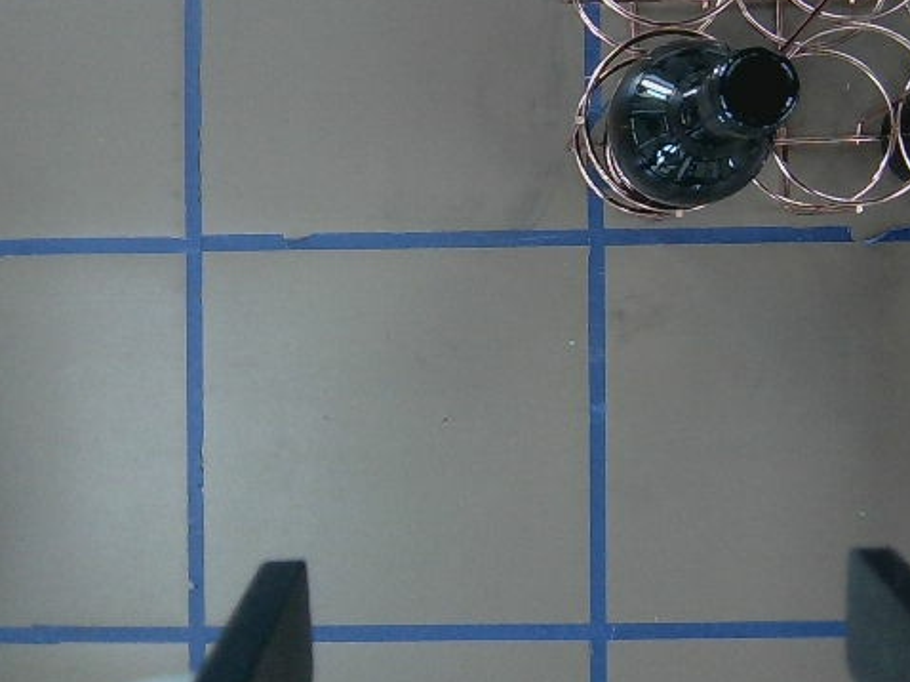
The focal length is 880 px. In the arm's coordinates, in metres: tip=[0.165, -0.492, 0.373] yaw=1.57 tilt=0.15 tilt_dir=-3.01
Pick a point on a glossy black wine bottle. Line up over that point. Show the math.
Glossy black wine bottle: pixel (699, 105)
Where the gripper would land: (542, 374)
Offset right in the image ≈ 0.052 m
Offset up in the image ≈ 0.114 m
Image right, in the arm's axes = (cos(yaw), sin(yaw)) = (cos(1.57), sin(1.57)) = (0.001, 1.000)
Image up, in the arm's axes = (-sin(yaw), cos(yaw)) = (-1.000, 0.001)
Move = offset right * image right + offset up * image up = 0.052 * (0.001, 1.000) + 0.114 * (-1.000, 0.001) = (-0.114, 0.052) m
Target = tip + move = (0.165, -0.492) + (-0.114, 0.052) = (0.051, -0.440) m
Length of the move = sqrt((-0.114)^2 + 0.052^2) = 0.125 m
Lined up already (within 0.02 m)? 0.125 >= 0.02, so no
